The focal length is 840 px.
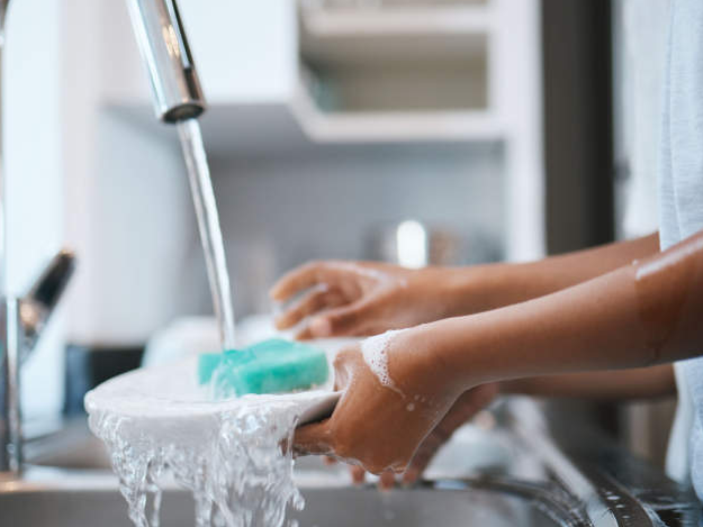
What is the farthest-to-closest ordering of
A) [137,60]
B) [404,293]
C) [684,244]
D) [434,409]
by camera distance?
[137,60], [404,293], [434,409], [684,244]

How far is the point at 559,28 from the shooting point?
1866 millimetres

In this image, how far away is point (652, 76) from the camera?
80cm

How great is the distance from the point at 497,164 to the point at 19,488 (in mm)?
1471

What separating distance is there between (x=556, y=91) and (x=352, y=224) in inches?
21.4

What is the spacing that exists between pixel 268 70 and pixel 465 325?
110cm

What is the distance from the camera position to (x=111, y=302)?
1408 mm

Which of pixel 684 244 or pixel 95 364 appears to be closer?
pixel 684 244

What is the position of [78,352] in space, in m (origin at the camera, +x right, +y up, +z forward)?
(-0.39, -0.13, 1.18)

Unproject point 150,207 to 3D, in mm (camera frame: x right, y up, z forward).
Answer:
(-389, 108, 1628)

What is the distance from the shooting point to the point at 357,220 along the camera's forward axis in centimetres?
195

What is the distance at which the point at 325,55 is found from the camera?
6.02 ft

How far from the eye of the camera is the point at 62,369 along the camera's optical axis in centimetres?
121

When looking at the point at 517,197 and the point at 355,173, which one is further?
the point at 355,173

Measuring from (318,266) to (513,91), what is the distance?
1.02 metres

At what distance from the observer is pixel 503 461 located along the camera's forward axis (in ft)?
2.73

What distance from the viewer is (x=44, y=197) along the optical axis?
1200 mm

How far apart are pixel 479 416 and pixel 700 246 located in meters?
0.74

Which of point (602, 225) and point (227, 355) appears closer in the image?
point (227, 355)

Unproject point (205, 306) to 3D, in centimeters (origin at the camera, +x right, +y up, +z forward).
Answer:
(-32, -9, 185)

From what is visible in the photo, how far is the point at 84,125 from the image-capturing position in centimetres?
130

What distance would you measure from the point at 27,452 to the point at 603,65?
144cm

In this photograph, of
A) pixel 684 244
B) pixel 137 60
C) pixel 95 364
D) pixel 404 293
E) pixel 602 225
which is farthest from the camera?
pixel 602 225
